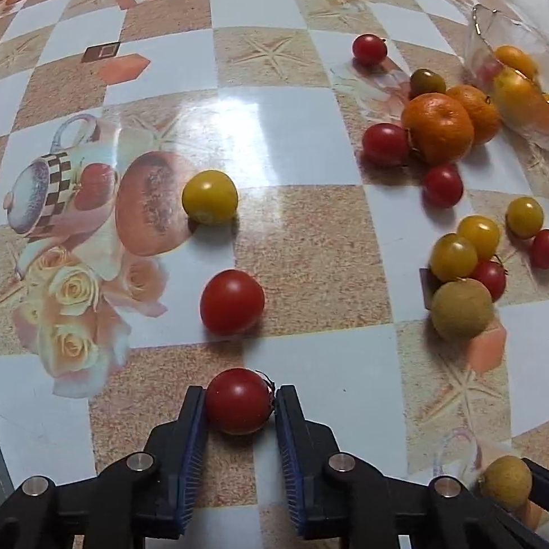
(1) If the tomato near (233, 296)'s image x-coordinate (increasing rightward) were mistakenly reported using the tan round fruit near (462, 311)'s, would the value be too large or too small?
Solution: too large
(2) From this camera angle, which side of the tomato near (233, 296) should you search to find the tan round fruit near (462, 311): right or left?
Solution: right
